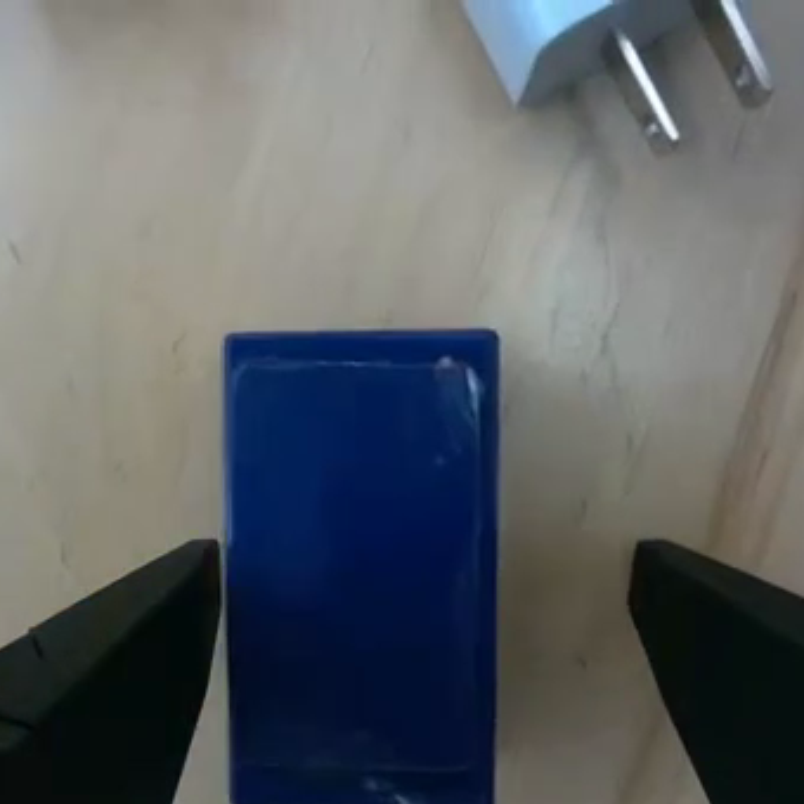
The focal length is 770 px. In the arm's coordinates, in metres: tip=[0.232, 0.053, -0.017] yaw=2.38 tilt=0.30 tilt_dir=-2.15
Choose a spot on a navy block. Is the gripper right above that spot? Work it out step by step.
Navy block: at (360, 568)
Going straight down, the gripper lands at: (432, 565)
Offset right in the image ≈ -0.009 m
Offset up in the image ≈ 0.004 m
Image right, in the arm's axes = (cos(yaw), sin(yaw)) = (cos(2.38), sin(2.38)) = (-0.724, 0.690)
Image up, in the arm's axes = (-sin(yaw), cos(yaw)) = (-0.690, -0.724)
Move = offset right · image right + offset up · image up = -0.009 · (-0.724, 0.690) + 0.004 · (-0.690, -0.724) = (0.004, -0.009) m
Target = tip + move = (0.232, 0.053) + (0.004, -0.009) = (0.236, 0.044) m
Length of the move = √(0.004² + (-0.009)²) = 0.010 m
Lined up (within 0.02 m)? 0.010 < 0.02, so yes
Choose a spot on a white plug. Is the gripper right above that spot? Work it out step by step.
White plug: at (580, 48)
Going straight down, the gripper lands at: (432, 565)
Offset right in the image ≈ 0.017 m
Offset up in the image ≈ 0.066 m
Image right, in the arm's axes = (cos(yaw), sin(yaw)) = (cos(2.38), sin(2.38)) = (-0.724, 0.690)
Image up, in the arm's axes = (-sin(yaw), cos(yaw)) = (-0.690, -0.724)
Move = offset right · image right + offset up · image up = 0.017 · (-0.724, 0.690) + 0.066 · (-0.690, -0.724) = (-0.058, -0.036) m
Target = tip + move = (0.232, 0.053) + (-0.058, -0.036) = (0.174, 0.017) m
Length of the move = √((-0.058)² + (-0.036)²) = 0.068 m
Lined up (within 0.02 m)? 0.068 ≥ 0.02, so no
